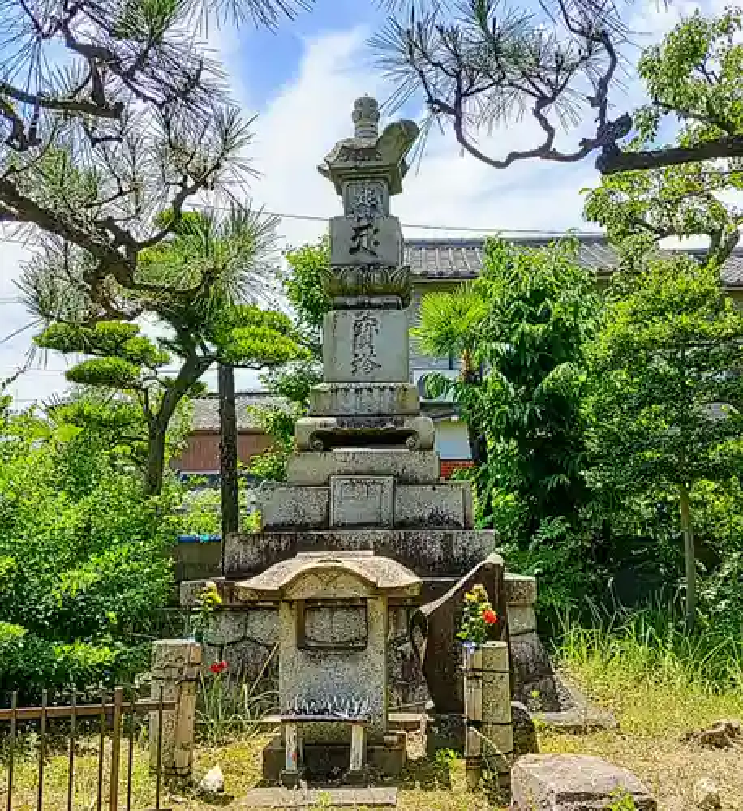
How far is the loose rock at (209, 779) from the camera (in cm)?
441.8
